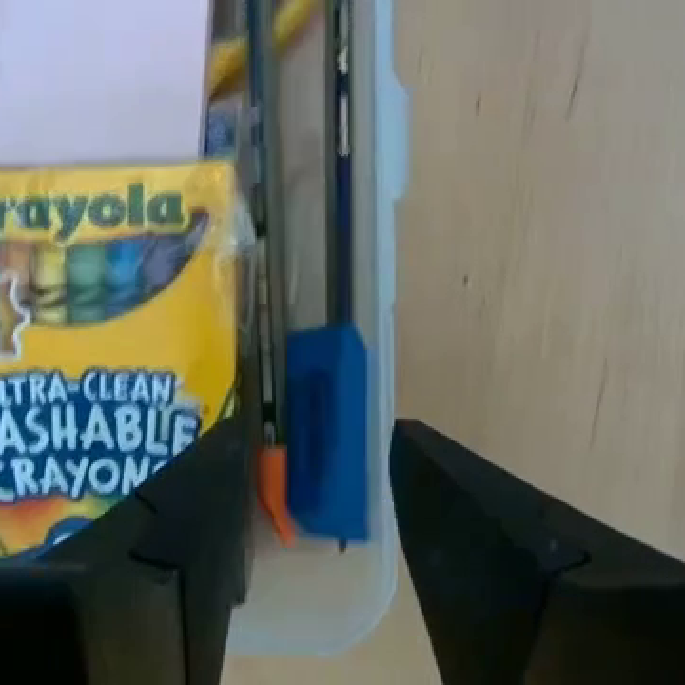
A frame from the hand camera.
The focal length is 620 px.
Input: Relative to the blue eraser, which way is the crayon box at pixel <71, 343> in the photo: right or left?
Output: left
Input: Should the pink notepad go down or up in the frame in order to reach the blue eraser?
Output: down
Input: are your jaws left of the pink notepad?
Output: nope
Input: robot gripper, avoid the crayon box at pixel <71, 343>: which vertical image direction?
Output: down
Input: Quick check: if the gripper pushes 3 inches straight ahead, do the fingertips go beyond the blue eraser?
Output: yep
